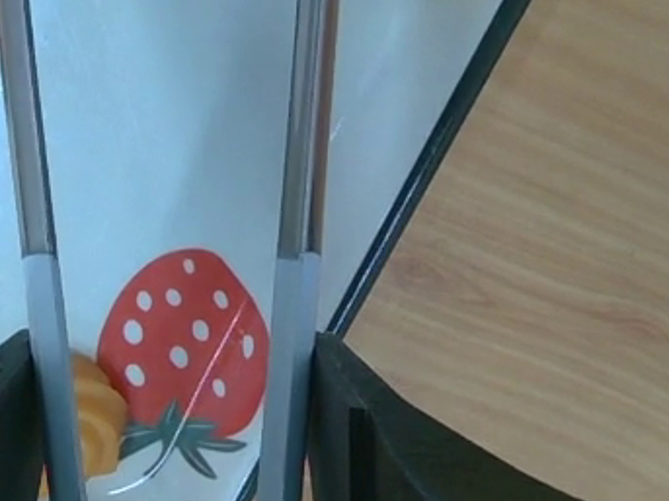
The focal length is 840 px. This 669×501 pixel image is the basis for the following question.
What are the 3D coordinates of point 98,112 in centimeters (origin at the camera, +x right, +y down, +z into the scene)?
(-5.6, -3.3, 19.3)

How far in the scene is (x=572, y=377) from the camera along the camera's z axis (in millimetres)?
236

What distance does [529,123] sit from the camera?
213 millimetres

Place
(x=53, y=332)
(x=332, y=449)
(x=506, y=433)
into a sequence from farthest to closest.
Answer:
1. (x=506, y=433)
2. (x=53, y=332)
3. (x=332, y=449)

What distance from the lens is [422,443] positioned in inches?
3.76

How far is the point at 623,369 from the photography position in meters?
0.237

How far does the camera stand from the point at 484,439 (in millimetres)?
239

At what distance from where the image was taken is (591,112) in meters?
0.214

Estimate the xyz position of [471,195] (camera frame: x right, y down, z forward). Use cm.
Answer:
(3.3, -1.4, 21.6)

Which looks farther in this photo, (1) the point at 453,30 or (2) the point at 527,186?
(2) the point at 527,186

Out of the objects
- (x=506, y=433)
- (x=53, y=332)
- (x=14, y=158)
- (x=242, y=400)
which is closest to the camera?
(x=53, y=332)

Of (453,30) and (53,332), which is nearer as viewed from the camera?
(53,332)

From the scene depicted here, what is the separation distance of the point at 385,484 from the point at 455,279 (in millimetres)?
143

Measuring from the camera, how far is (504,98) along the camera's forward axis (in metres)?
0.210

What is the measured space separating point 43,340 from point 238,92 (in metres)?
0.085

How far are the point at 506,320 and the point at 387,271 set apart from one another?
35 mm

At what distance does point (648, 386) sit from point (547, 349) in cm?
3.1

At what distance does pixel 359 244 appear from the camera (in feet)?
0.678

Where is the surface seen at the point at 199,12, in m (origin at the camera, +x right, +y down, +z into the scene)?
(-0.031, -0.055, 0.189)

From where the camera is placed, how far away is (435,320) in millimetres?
226

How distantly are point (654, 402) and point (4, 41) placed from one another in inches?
7.59

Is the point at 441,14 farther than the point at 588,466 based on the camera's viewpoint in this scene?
No

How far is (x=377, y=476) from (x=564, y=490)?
6.96 inches
